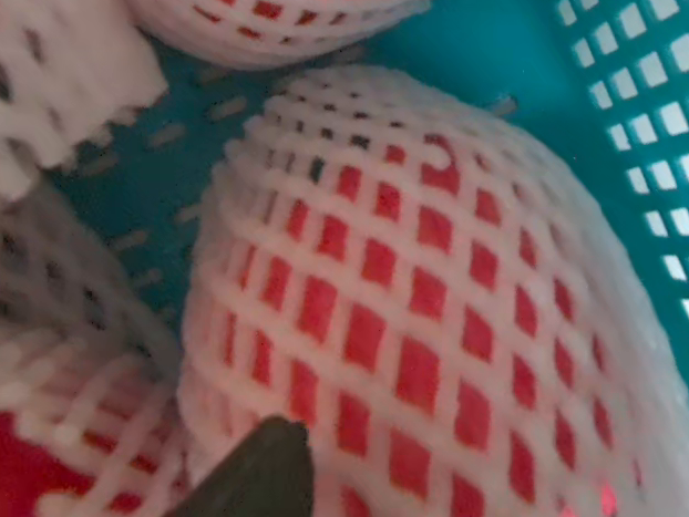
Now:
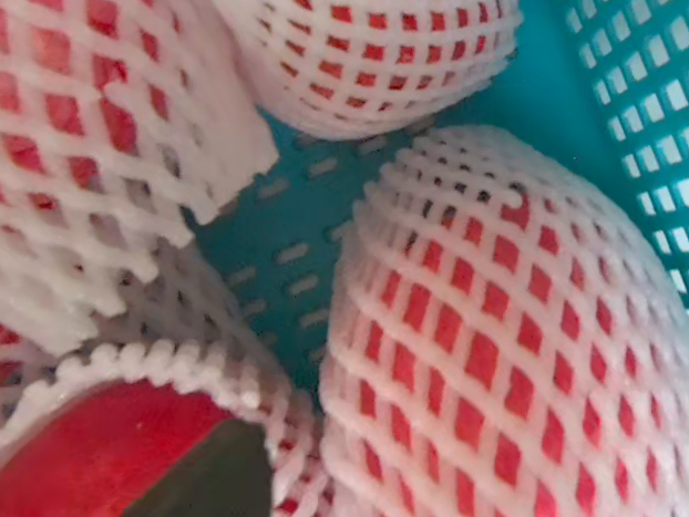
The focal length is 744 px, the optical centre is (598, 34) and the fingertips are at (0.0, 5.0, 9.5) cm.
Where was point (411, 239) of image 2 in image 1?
[297, 213]
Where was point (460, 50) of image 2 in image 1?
out of view
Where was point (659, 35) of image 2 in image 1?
out of view
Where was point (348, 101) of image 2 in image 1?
[257, 7]
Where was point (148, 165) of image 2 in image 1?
out of view
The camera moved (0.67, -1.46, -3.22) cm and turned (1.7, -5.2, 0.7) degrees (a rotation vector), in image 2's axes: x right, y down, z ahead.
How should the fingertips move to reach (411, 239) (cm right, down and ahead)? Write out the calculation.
In image 1: (297, 213)
Lens distortion: small, but non-square pixels can throw off triangulation
Depth ≈ 15.7 cm
Right of the camera ≈ -3.9 cm
Down from the camera ≈ 4.1 cm
From the fingertips = (right, down, depth) - fingertips = (-3.9, 4.1, 15.7) - (0.0, 5.0, 9.5) = (-3.9, -0.9, 6.2) cm
Is that point where the fingertips would close? no
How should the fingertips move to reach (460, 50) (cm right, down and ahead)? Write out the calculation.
In image 1: out of view, so can't triangulate
Depth ≈ 16.7 cm
Right of the camera = (x - centre x) × depth / focal length = (460 - 598) × 16.7 / 744 = -3.1 cm
Down from the camera = (y - centre y) × depth / focal length = (50 - 34) × 16.7 / 744 = 0.4 cm
From the fingertips = (right, down, depth) - fingertips = (-3.1, 0.4, 16.7) - (0.0, 5.0, 9.5) = (-3.1, -4.6, 7.2) cm
Is that point where the fingertips would close? no
